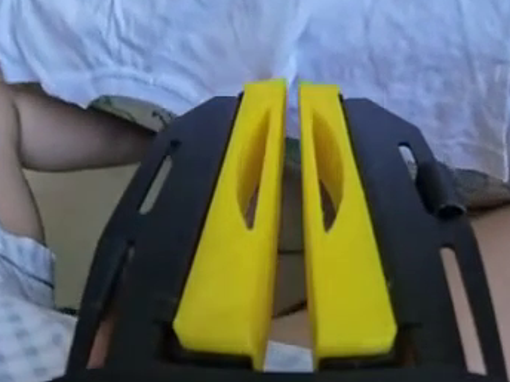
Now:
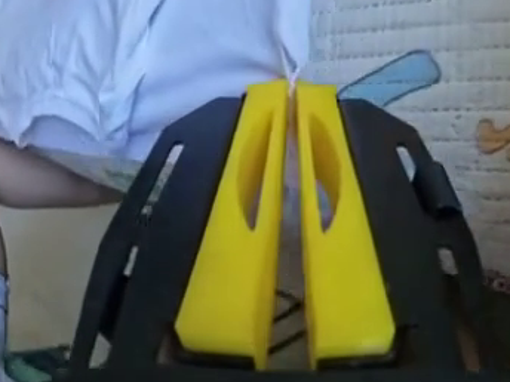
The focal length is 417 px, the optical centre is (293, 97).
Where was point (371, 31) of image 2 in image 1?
out of view
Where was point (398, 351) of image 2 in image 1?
on the gripper
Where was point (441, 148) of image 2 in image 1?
out of view
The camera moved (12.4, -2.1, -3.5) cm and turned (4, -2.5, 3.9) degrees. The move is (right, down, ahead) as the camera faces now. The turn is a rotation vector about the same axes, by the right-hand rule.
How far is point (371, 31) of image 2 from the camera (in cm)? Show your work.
Match in image 1: out of view, so can't triangulate
Depth ≈ 19.1 cm
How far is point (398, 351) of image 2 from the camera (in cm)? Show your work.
Match in image 1: it moves with the camera, so can't triangulate
Depth ≈ 5.8 cm
